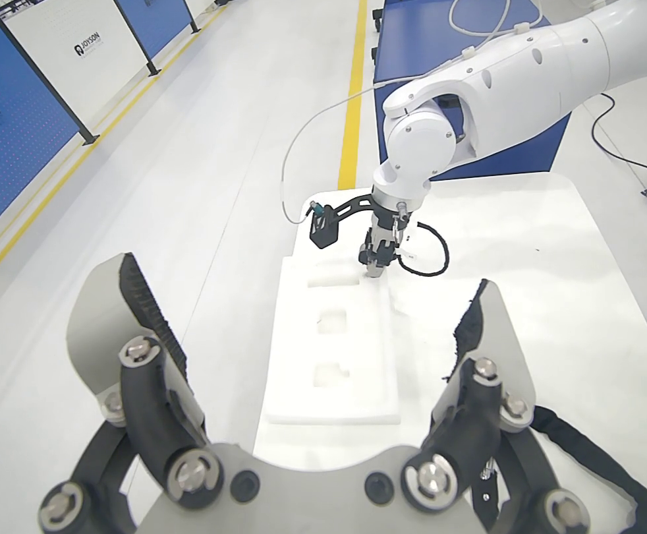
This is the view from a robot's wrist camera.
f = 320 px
Between the blue cabinet at [422, 43] and the foam block at [334, 358], the greater distance from the camera belongs to the blue cabinet.
For the spot at pixel [26, 238] versus the spot at pixel [412, 335], the deeper object is the spot at pixel [26, 238].
Of the spot at pixel [11, 391] and the spot at pixel [199, 183], the more remote from the camera is the spot at pixel [199, 183].
In camera coordinates, the spot at pixel [248, 294] has a depth of 140 cm.
The spot at pixel [33, 531] sits 95 cm from the camera.
The distance from the spot at pixel [199, 183] to the foam block at [334, 358] is 185 cm.
